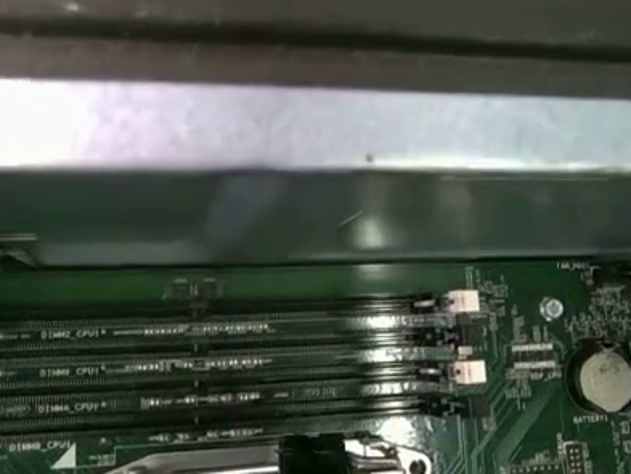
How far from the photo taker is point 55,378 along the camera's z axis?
0.176 meters

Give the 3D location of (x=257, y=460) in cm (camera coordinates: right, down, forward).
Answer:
(-1.7, 6.4, 18.4)

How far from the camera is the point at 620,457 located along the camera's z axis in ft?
0.716

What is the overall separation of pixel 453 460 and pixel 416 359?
3.4 cm

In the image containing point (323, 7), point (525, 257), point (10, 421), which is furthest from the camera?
point (525, 257)

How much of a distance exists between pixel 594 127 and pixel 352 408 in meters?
0.154

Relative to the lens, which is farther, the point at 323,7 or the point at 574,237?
the point at 574,237

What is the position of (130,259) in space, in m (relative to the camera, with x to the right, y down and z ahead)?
(-0.053, 0.006, 0.182)

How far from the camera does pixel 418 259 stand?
20.8cm

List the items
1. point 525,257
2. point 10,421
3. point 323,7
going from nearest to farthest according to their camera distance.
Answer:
point 323,7 < point 10,421 < point 525,257

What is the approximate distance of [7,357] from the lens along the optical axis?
172 millimetres

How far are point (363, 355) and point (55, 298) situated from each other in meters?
0.093

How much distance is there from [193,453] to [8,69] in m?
0.158

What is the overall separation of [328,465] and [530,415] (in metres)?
0.105

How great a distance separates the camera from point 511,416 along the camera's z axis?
0.691 feet

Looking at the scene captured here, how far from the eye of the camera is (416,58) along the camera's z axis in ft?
0.169

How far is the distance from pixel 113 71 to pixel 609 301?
21.8cm

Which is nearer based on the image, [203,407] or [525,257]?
[203,407]

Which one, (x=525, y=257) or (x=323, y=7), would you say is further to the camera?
(x=525, y=257)

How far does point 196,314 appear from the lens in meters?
0.188

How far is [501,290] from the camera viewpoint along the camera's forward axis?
217mm

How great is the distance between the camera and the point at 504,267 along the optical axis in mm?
217

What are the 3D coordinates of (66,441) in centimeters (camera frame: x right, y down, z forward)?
(-6.9, 5.7, 17.5)
